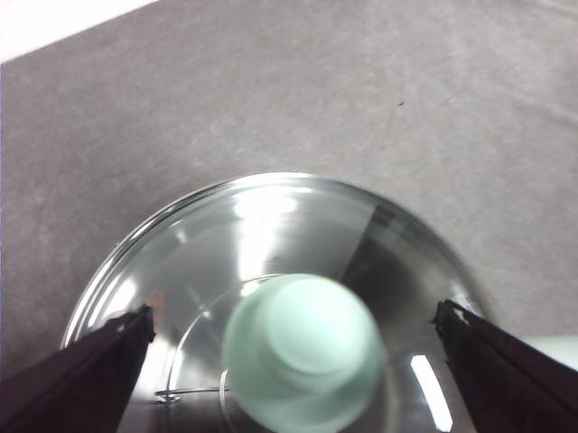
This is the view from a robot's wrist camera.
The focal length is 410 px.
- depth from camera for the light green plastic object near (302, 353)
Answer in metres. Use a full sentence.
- The light green plastic object near (302, 353) has a depth from the camera of 0.107 m.
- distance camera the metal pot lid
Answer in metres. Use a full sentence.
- Looking through the camera, the metal pot lid is about 0.170 m away.
